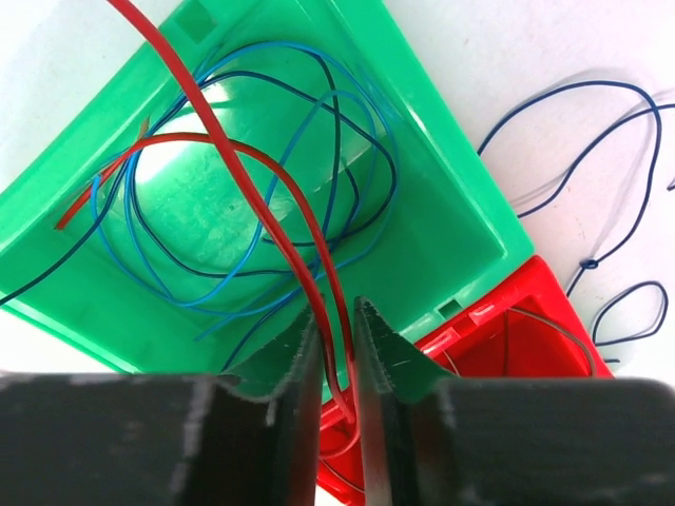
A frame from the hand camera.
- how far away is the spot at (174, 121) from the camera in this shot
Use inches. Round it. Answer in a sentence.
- Seen from the camera, the spot at (174, 121) lies at a depth of 7 inches.
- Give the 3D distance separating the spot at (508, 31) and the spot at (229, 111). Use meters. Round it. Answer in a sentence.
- The actual distance between the spot at (508, 31) and the spot at (229, 111) is close to 0.12 meters.
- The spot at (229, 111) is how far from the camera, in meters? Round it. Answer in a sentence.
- The range from the camera to the spot at (229, 111) is 0.17 meters.
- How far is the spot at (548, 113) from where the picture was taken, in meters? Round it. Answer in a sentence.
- From where the picture was taken, the spot at (548, 113) is about 0.20 meters away.
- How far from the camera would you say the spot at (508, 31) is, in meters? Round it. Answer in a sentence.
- The spot at (508, 31) lies at roughly 0.18 meters from the camera.
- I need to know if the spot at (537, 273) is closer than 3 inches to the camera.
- No
